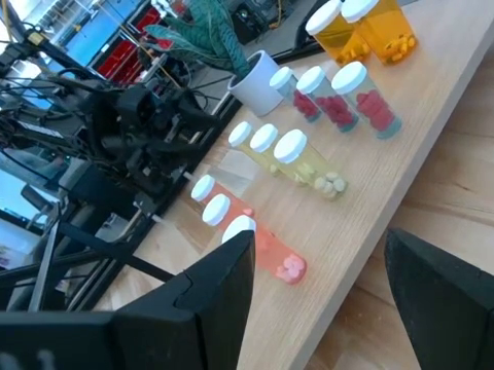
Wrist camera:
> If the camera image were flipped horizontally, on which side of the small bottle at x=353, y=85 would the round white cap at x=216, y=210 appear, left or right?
Right
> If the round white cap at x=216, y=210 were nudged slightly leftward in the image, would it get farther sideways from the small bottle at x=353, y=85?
Yes
